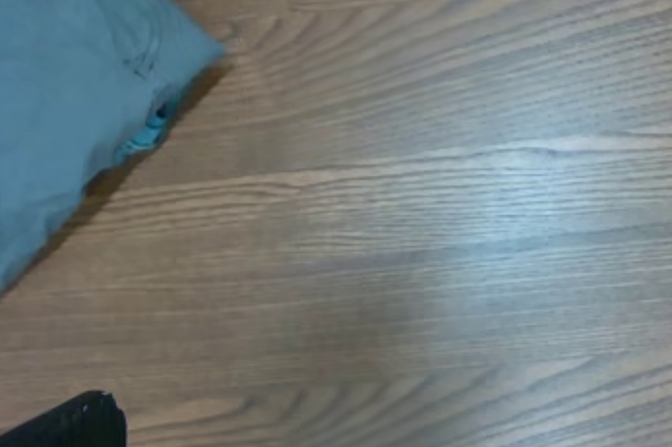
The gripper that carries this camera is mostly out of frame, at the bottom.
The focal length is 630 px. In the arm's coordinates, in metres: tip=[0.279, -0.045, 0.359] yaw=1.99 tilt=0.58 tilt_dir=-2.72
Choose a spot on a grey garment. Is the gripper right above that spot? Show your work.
Grey garment: pixel (0, 47)
Going straight down, the gripper lands at: (425, 316)
Gap right in the picture ≈ -0.272 m
Gap up in the picture ≈ 0.171 m
Picture right, in the arm's axes = (cos(yaw), sin(yaw)) = (cos(1.99), sin(1.99)) = (-0.407, 0.913)
Picture up, in the arm's axes = (-sin(yaw), cos(yaw)) = (-0.913, -0.407)
Move = gap right × picture right + gap up × picture up = -0.272 × (-0.407, 0.913) + 0.171 × (-0.913, -0.407) = (-0.045, -0.318) m
Goal = tip + move = (0.279, -0.045) + (-0.045, -0.318) = (0.234, -0.363) m
Distance to move = √((-0.045)² + (-0.318)²) = 0.321 m
Lined up (within 0.02 m)? 0.321 ≥ 0.02, so no
